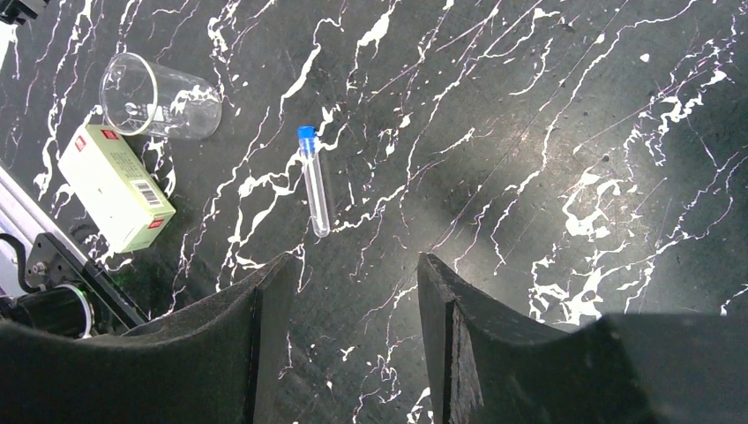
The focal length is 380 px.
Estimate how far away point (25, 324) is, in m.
0.35
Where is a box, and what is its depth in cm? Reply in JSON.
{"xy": [128, 207], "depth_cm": 33.4}
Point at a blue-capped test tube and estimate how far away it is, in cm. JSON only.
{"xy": [307, 134], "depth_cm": 29.1}
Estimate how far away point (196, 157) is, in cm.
34.4
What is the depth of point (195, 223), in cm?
35.1
